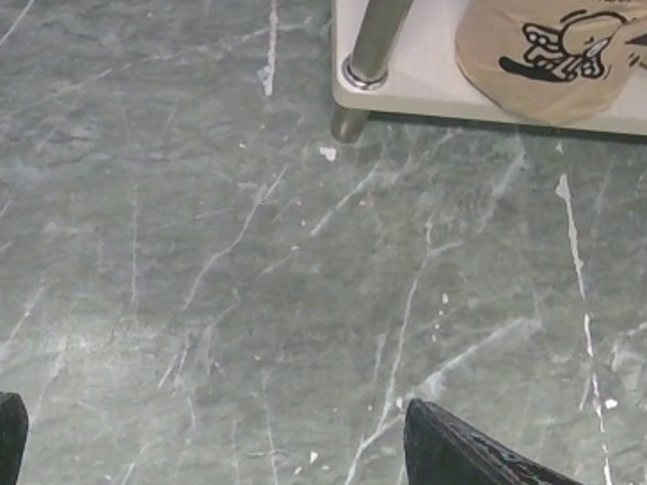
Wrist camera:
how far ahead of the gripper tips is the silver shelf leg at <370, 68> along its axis ~33.1 centimeters.
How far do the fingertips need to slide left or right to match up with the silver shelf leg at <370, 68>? 7.8 centimeters to the right.
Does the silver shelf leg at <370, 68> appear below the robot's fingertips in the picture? No.
